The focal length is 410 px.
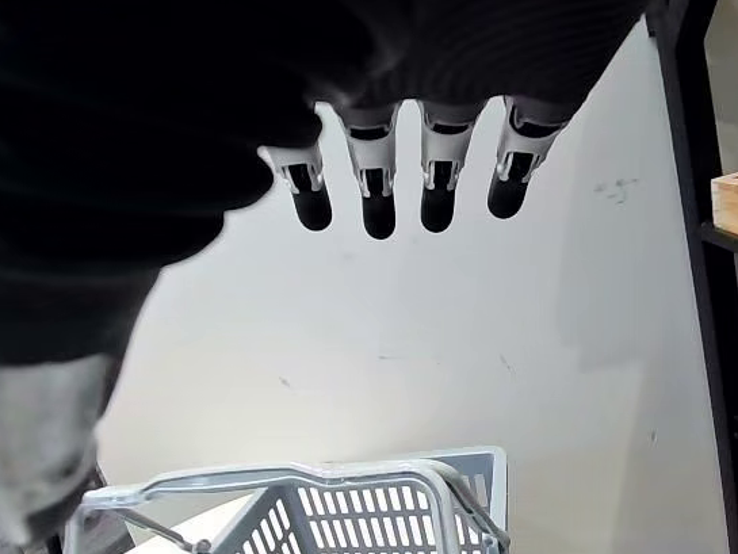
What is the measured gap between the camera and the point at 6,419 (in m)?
0.098

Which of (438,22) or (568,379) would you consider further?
(568,379)

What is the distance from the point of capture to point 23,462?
0.108m

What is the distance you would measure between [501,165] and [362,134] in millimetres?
57

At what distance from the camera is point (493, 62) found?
77mm

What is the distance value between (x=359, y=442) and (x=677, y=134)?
68.4cm

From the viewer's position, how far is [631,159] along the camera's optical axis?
1.842 feet

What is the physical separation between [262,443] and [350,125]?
779 mm

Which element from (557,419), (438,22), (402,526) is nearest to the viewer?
(438,22)

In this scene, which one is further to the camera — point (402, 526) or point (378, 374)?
point (378, 374)

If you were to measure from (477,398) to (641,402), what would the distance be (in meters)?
0.248

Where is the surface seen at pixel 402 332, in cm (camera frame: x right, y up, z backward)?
(5.8, -9.4, -68.7)

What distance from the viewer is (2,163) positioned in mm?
49

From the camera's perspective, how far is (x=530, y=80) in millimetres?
85

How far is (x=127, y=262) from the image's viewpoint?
0.064 metres

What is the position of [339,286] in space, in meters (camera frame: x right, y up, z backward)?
(-0.050, -0.016, -0.697)

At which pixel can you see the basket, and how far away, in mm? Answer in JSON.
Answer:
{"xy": [347, 528], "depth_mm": 501}

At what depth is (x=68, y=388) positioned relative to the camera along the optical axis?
0.322 feet
